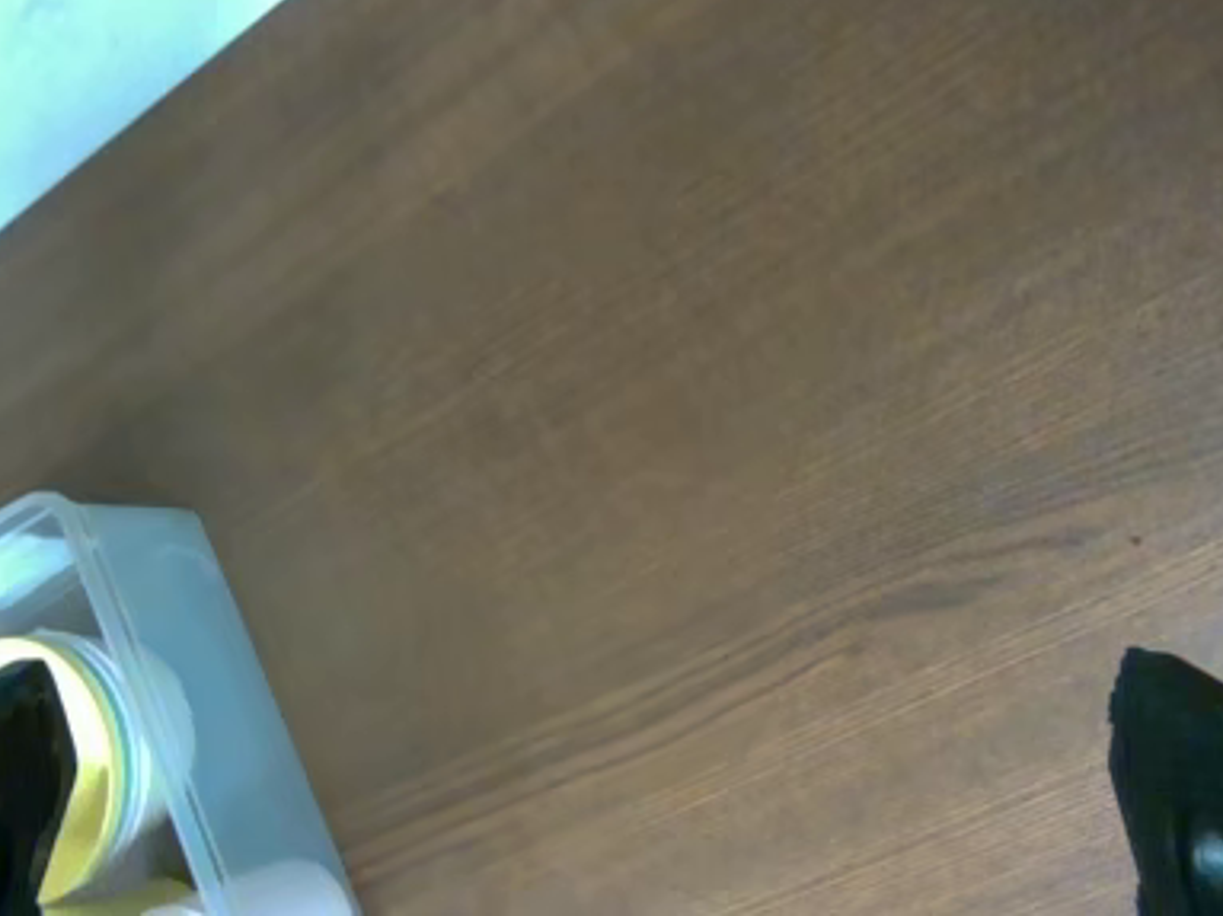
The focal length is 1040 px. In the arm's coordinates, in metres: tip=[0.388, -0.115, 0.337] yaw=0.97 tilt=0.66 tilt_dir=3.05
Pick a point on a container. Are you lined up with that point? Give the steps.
Container: at (87, 569)
Where the gripper would land, going straight down: (872, 537)
Error right in the picture ≈ -0.316 m
Error up in the picture ≈ -0.018 m
Picture right, in the arm's axes = (cos(yaw), sin(yaw)) = (cos(0.97), sin(0.97)) = (0.565, 0.825)
Picture up, in the arm's axes = (-sin(yaw), cos(yaw)) = (-0.825, 0.565)
Move = error right · picture right + error up · picture up = -0.316 · (0.565, 0.825) + (-0.018) · (-0.825, 0.565) = (-0.164, -0.271) m
New position = tip + move = (0.388, -0.115) + (-0.164, -0.271) = (0.224, -0.386) m
Distance to move = √((-0.164)² + (-0.271)²) = 0.317 m
Lined up (within 0.02 m)? 0.317 ≥ 0.02, so no
